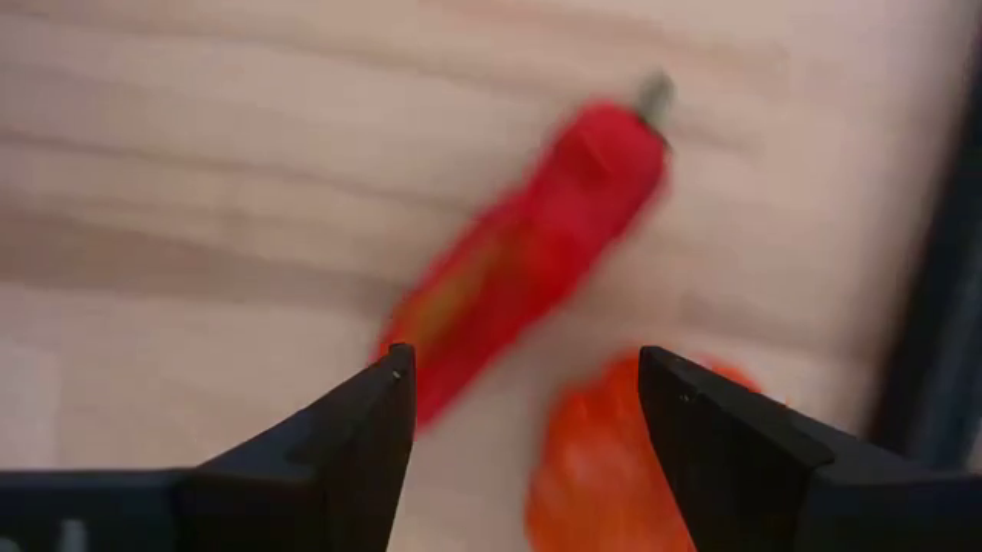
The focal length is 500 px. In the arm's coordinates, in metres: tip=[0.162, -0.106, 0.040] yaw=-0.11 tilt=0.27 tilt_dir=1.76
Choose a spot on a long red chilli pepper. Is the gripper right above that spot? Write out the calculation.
Long red chilli pepper: at (528, 252)
Spot straight below the gripper: (530, 322)
Gap right in the picture ≈ 0.000 m
Gap up in the picture ≈ 0.022 m
Picture right, in the arm's axes = (cos(yaw), sin(yaw)) = (cos(-0.11), sin(-0.11)) = (0.994, -0.110)
Picture up, in the arm's axes = (-sin(yaw), cos(yaw)) = (0.110, 0.994)
Move = gap right × picture right + gap up × picture up = 0.000 × (0.994, -0.110) + 0.022 × (0.110, 0.994) = (0.002, 0.022) m
Target = tip + move = (0.162, -0.106) + (0.002, 0.022) = (0.164, -0.084) m
Length of the move = √(0.002² + 0.022²) = 0.022 m
Lined up (within 0.02 m)? 0.022 ≥ 0.02, so no
